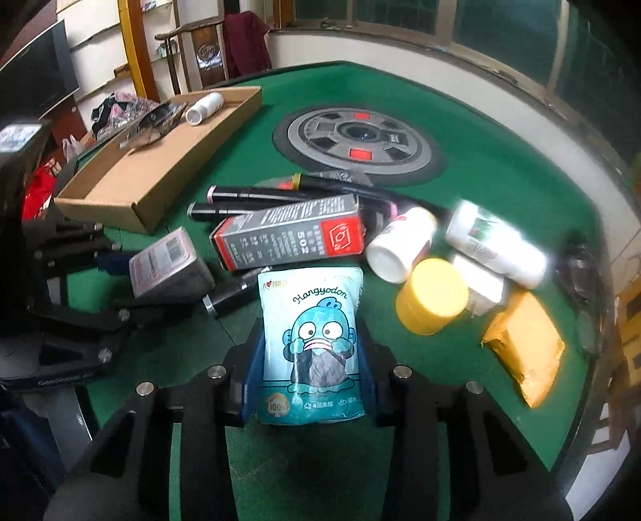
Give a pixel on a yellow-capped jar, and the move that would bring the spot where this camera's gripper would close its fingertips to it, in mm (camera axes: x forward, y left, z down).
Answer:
(431, 294), offset (-8, -65, -20)

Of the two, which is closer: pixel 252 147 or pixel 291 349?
pixel 291 349

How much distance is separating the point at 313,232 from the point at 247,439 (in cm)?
11.6

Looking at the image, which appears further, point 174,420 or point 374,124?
point 374,124

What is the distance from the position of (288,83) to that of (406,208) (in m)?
0.453

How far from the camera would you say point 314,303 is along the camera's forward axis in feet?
0.317

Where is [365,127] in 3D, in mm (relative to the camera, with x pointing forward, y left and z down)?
(293, -78, -185)

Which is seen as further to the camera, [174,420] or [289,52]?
[289,52]

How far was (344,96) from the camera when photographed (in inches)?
14.68

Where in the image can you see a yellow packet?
[525,348]

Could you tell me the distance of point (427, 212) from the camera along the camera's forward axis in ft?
0.524

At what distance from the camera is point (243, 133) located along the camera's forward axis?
28.5 centimetres

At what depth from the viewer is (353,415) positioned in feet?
0.270

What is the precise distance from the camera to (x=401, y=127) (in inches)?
11.88

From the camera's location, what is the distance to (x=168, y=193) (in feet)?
0.651

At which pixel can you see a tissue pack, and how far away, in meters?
(313, 344), 0.088 meters

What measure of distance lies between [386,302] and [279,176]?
0.503 ft

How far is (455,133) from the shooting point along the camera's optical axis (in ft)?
1.026

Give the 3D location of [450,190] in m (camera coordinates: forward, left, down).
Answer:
(0.222, -0.150, -0.077)

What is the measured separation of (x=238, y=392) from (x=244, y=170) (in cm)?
22.1

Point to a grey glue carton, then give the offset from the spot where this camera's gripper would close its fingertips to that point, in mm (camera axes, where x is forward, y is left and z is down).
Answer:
[289, 237], offset (-3, 11, -50)
